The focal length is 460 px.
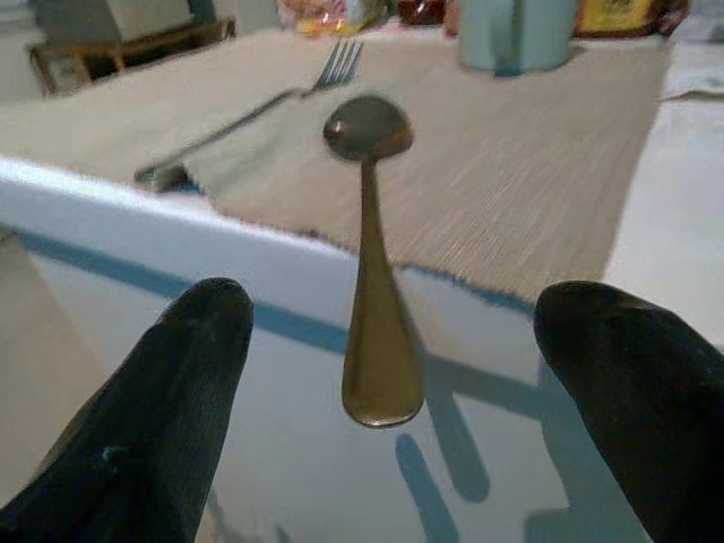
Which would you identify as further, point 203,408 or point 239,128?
point 239,128

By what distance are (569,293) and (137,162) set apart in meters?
0.213

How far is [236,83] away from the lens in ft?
1.146

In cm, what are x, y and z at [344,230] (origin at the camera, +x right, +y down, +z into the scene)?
(-0.6, -1.3, 15.9)

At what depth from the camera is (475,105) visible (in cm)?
26.0

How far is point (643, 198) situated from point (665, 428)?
0.420ft

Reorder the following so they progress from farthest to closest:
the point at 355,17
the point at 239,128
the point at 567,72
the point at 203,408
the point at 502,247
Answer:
1. the point at 355,17
2. the point at 567,72
3. the point at 239,128
4. the point at 502,247
5. the point at 203,408

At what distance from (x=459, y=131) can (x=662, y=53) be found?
0.203 meters

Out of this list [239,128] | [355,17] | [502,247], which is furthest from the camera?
[355,17]

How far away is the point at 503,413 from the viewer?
17.8 cm

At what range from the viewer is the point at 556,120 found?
233 mm

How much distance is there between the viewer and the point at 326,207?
172mm

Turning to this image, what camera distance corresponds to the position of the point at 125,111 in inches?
12.18

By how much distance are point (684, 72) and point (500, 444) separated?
0.846ft

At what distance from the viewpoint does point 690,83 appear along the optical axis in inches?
10.48

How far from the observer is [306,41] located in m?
0.463

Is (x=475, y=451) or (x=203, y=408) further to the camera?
(x=475, y=451)

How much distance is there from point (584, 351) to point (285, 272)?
0.108 m

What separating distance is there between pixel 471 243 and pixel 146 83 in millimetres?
344

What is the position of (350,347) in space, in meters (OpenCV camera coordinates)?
(-0.003, 0.021, 0.119)

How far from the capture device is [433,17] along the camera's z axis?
0.489 meters

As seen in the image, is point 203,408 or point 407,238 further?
point 407,238

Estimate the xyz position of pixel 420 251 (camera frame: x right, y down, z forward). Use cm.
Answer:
(1.8, -0.5, 14.5)
